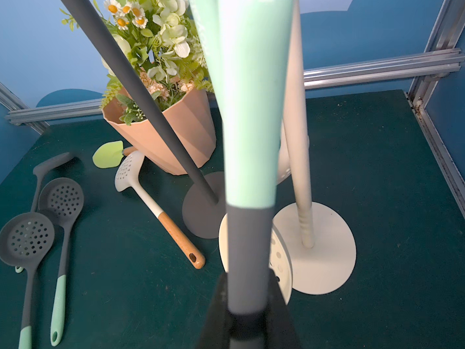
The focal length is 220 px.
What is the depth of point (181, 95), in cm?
40.4
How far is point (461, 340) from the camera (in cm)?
26.2
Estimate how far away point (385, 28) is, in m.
0.42
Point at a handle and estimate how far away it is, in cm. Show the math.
Pixel: (196, 258)
Opposite edges: (162, 212), (202, 266)
Size in pixels = sqrt((202 - 162)^2 + (266 - 212)^2) = 67 px
True size ≈ 12.5 cm
Distance from the camera = focal length * true size / size in pixels = 220 * 12.5 / 67 = 41.0 cm
